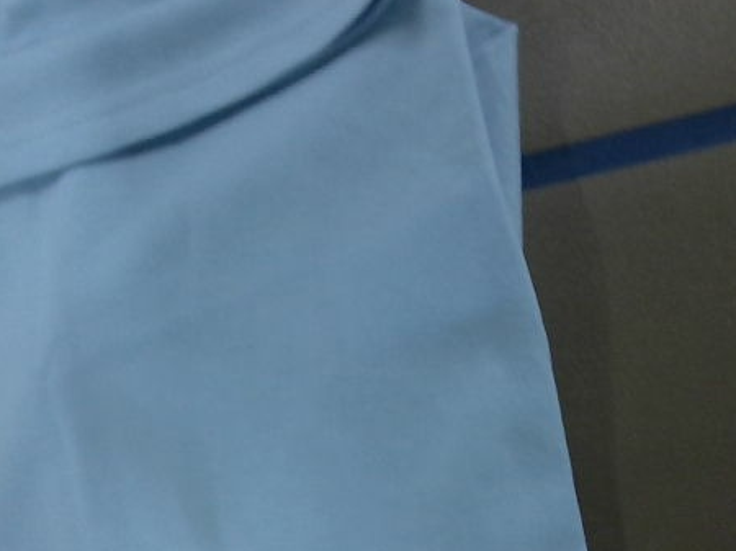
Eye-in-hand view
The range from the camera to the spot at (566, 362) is 7.9 inches.
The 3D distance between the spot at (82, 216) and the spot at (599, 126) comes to 6.2 inches.
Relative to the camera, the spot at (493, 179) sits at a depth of 8.1 inches.
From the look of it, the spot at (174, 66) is 9.3 inches from the camera.
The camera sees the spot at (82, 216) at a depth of 9.4 inches.
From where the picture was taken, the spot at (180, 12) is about 9.3 inches away.
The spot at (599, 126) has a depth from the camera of 8.1 inches.
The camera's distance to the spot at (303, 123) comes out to 8.8 inches.
